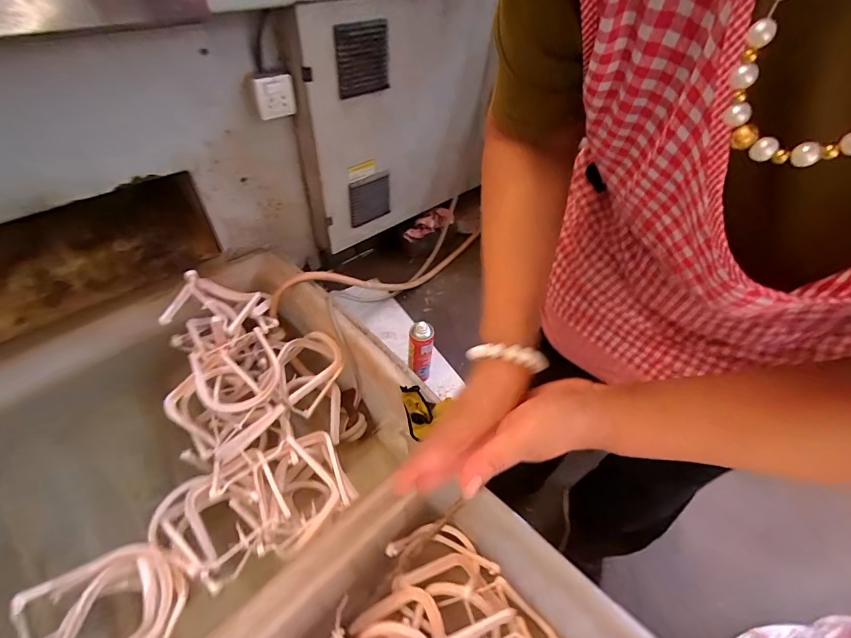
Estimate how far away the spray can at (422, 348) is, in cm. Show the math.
Edges: (424, 321), (421, 380)
Real size ≈ 15.9 cm
Size in the image = √((424 − 421)² + (380 − 321)²) = 59 px
Focal length ≈ 390 px
Distance from the camera = focal length × real size ÷ size in the image = 390 × 15.9 ÷ 59 = 105.1 cm
